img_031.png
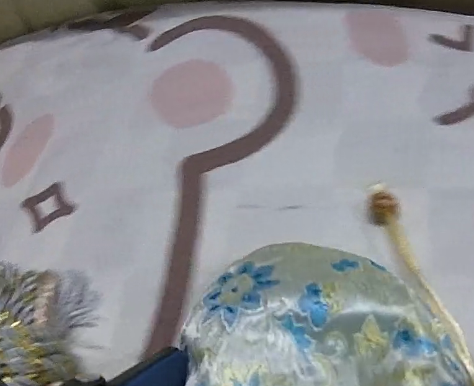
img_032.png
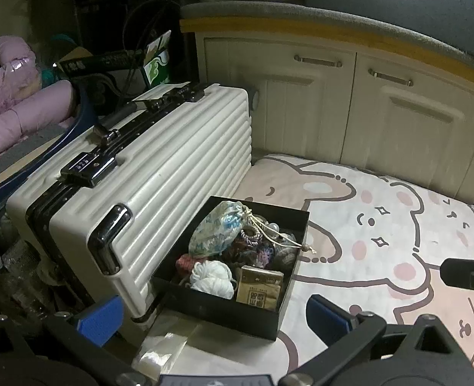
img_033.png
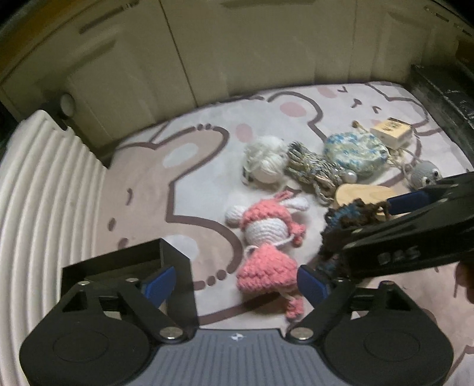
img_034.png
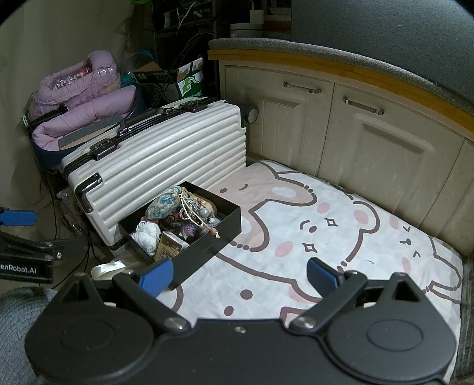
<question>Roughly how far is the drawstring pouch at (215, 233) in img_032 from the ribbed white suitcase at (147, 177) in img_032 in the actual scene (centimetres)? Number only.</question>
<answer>11.3</answer>
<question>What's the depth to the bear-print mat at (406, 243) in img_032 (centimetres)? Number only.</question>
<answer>48.0</answer>
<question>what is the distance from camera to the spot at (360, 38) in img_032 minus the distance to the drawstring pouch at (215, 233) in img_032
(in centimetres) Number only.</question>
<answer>11.3</answer>
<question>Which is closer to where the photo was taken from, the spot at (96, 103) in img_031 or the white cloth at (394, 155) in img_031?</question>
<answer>white cloth at (394, 155) in img_031</answer>
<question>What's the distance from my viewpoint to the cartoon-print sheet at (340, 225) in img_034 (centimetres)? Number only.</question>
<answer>48.8</answer>
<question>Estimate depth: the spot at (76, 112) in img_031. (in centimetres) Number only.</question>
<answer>25.5</answer>
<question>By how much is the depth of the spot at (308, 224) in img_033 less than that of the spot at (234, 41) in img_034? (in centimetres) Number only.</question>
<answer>24.2</answer>
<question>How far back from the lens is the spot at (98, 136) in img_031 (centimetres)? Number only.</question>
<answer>23.9</answer>
